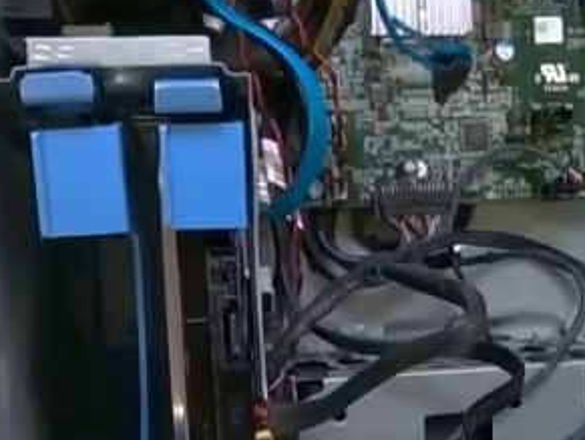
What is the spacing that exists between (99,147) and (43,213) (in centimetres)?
2.1

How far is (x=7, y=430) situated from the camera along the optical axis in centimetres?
20.6

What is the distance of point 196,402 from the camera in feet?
0.67

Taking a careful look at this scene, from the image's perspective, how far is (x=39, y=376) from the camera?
0.835 ft

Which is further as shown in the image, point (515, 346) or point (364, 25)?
point (364, 25)

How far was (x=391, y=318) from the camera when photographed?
13.90 inches

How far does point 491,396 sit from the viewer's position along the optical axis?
10.47 inches

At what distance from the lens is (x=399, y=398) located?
10.37 inches

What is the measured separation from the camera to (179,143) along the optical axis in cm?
20.2

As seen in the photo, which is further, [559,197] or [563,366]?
[559,197]

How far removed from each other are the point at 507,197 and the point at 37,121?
22.3 cm

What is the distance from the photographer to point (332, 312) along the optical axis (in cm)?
33.6

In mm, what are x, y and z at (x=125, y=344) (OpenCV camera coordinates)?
(-72, 54, 338)

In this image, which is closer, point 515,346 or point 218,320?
point 218,320

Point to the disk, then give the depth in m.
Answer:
(224,334), 0.205 m

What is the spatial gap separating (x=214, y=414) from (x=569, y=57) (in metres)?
0.25

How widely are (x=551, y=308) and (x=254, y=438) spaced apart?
21.0 centimetres

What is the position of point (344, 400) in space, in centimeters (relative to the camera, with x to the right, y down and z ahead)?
(1.6, 5.6, 24.3)
